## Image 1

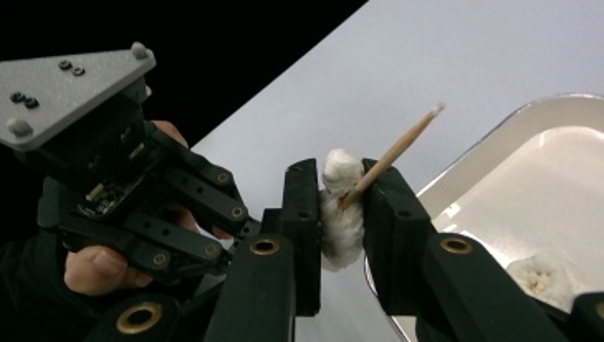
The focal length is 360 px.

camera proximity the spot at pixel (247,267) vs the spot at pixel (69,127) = The spot at pixel (247,267)
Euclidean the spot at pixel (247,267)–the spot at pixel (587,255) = 157 mm
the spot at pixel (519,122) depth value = 198 mm
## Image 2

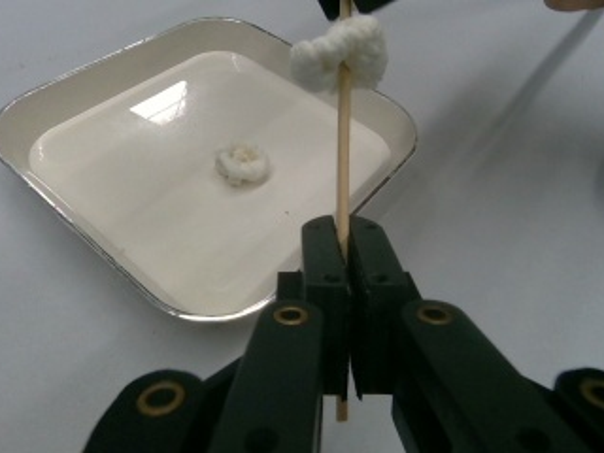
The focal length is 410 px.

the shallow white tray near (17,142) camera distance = 177 mm
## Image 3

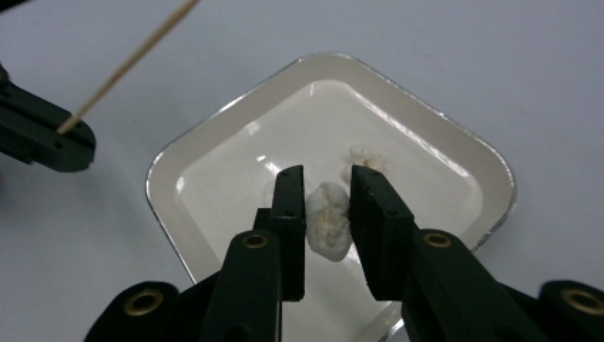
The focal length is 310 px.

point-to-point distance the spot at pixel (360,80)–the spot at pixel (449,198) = 90 mm
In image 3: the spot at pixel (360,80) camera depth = 197 mm
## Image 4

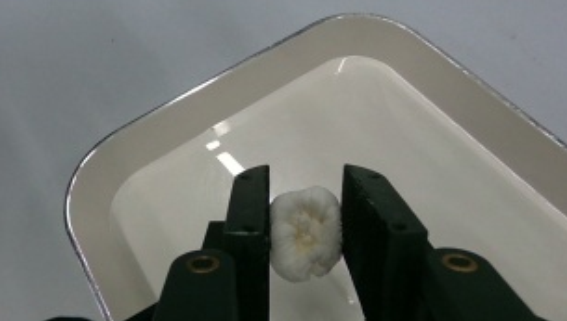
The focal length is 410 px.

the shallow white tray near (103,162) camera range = 146 mm
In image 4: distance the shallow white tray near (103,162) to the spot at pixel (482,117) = 141 mm
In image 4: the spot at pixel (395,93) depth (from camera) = 172 mm
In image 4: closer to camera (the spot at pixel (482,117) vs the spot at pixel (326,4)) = The spot at pixel (482,117)
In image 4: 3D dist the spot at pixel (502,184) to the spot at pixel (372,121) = 53 mm
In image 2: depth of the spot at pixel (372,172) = 201 mm
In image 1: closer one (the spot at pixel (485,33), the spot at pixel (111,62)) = The spot at pixel (111,62)
